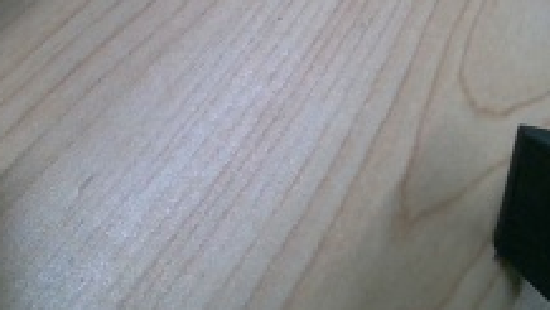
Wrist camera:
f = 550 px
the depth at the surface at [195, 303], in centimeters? ~8.4 centimeters
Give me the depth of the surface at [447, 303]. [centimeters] ~8.9 centimeters
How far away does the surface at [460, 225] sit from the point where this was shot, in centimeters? ~9.5 centimeters
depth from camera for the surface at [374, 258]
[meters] ~0.090 meters
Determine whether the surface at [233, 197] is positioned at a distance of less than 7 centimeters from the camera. no
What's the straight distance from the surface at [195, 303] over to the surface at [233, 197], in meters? ~0.018 meters
